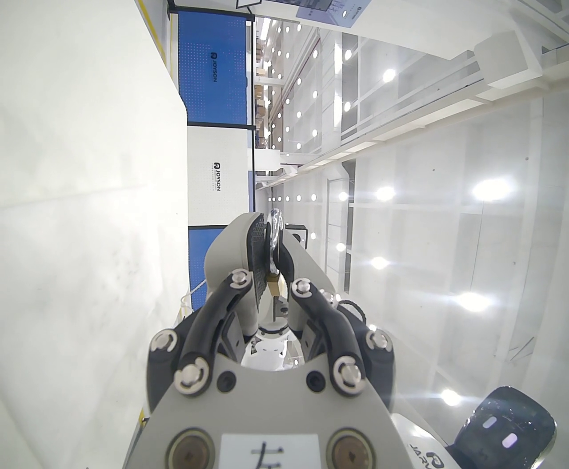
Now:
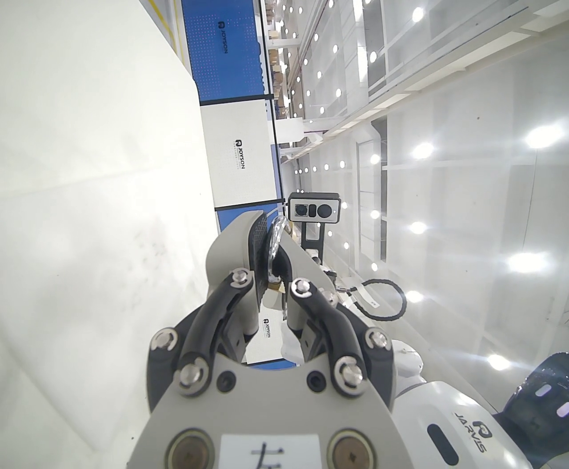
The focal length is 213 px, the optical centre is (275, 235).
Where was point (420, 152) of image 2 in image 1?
[383, 194]
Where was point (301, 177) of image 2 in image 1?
[274, 205]
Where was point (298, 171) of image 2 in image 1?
[271, 199]
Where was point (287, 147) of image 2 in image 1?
[263, 175]
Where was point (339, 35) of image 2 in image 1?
[320, 83]
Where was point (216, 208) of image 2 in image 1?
[189, 227]
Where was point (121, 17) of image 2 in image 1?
[131, 43]
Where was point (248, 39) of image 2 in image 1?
[237, 73]
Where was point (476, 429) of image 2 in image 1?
[430, 460]
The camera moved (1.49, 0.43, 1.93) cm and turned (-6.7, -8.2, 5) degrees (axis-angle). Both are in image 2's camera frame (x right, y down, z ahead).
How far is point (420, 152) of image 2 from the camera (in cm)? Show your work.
Same point in image 1: (383, 194)
Lens distortion: small
Without the rotation = (383, 194) rotated by (6.7, 8.2, -5) degrees = (424, 150)
Disparity in x = 424 − 420 = 4 px, too small to triangulate
Depth by eye ≈ 571.1 cm
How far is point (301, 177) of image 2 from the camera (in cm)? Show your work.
Same point in image 1: (274, 205)
Lens distortion: small
Without the rotation = (274, 205) rotated by (6.7, 8.2, -5) degrees = (301, 178)
Disparity in y = 178 − 177 = 1 px, too small to triangulate
Depth by eye ≈ 891.8 cm
